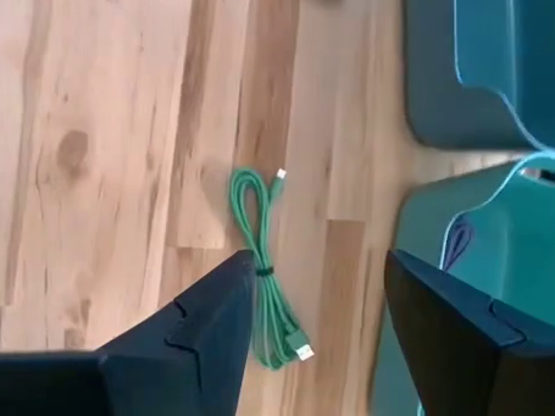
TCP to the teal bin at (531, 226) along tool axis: 26.8 centimetres.
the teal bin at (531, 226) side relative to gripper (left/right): Right.
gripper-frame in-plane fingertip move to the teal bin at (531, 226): Right by 23.6 centimetres, down by 11.4 centimetres.
